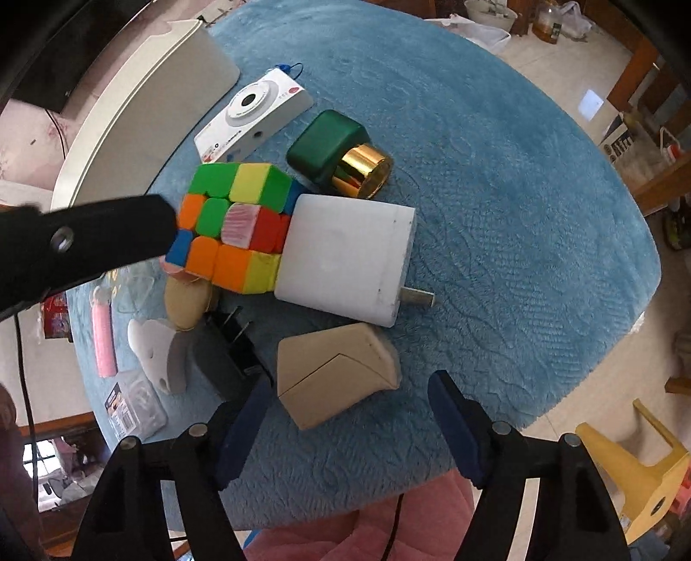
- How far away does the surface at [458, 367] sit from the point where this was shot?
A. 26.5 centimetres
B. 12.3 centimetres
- B
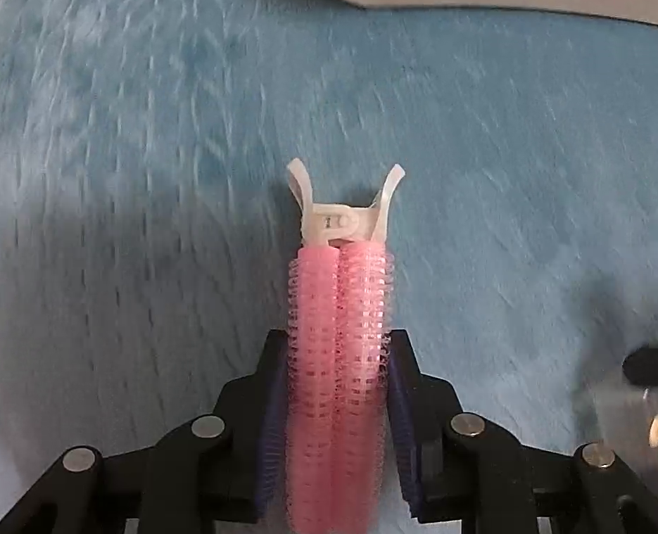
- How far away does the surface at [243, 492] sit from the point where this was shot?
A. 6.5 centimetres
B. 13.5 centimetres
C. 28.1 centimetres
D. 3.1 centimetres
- A
